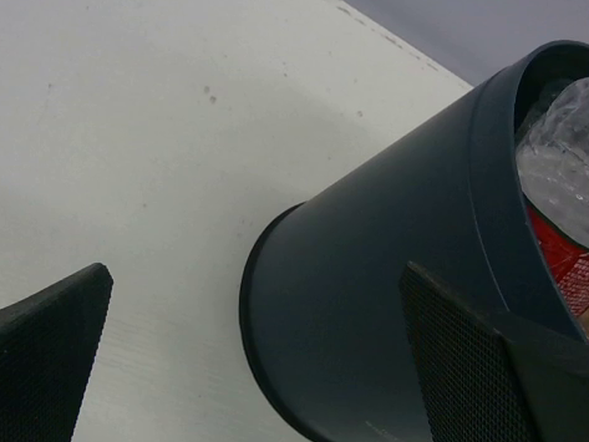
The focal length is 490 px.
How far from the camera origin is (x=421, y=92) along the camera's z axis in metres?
0.627

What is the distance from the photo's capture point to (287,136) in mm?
489

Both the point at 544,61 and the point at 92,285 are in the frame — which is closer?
the point at 92,285

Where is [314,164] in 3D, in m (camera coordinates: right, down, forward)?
(0.020, -0.057, 0.494)

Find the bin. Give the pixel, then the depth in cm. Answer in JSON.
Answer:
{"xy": [380, 291], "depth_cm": 26.2}

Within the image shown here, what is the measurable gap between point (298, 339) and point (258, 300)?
61mm

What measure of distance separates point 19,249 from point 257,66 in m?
0.292

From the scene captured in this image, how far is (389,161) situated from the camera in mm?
285

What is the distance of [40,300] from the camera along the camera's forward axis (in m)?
0.121

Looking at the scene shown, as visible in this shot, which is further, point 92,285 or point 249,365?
point 249,365

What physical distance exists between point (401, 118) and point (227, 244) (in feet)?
0.958

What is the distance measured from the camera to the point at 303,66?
53.5 cm

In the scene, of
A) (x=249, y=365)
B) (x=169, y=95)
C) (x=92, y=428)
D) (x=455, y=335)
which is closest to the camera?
(x=455, y=335)

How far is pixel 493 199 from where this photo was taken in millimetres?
205

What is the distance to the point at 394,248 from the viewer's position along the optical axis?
255 mm

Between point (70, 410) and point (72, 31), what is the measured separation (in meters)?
0.378

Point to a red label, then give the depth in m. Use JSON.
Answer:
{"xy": [582, 272], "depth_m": 0.206}

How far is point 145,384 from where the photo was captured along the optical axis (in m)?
0.344

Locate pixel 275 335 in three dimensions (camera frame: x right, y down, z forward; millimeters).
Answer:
(-14, 84, 355)
